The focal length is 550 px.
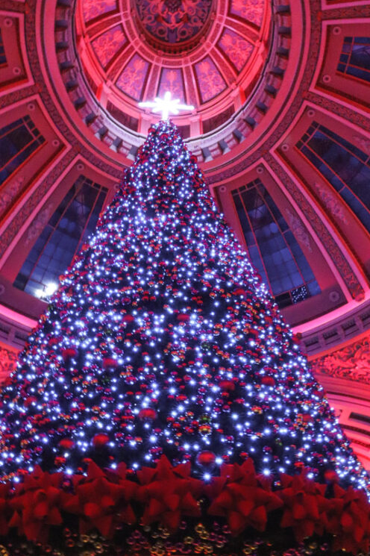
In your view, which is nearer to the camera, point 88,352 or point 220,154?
point 88,352

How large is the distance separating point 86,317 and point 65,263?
33.7 feet

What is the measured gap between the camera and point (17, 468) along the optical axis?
427 centimetres

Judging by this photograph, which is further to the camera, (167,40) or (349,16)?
(167,40)

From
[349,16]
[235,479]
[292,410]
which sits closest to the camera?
[235,479]

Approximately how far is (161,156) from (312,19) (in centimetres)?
719

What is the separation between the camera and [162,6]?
16.7m

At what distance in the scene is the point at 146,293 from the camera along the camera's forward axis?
5.36 meters

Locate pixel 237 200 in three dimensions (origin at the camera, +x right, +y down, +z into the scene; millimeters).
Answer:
(1470, -2170, 15842)

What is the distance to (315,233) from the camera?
14.8 metres

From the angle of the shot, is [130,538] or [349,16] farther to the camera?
[349,16]

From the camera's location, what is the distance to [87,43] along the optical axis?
1560cm

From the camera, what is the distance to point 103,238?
646cm

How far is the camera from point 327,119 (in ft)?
46.6

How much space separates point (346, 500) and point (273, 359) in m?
1.63

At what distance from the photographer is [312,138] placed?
14737 mm

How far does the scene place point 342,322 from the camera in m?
13.4

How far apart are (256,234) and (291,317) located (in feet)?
8.66

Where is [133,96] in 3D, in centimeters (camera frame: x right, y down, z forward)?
(-155, -545, 1701)

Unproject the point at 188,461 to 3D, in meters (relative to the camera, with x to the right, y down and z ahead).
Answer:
(0.02, 1.24, 3.67)

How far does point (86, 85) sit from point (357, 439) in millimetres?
11839

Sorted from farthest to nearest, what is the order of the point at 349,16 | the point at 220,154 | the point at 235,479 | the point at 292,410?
the point at 220,154
the point at 349,16
the point at 292,410
the point at 235,479

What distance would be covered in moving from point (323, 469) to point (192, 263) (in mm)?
2346
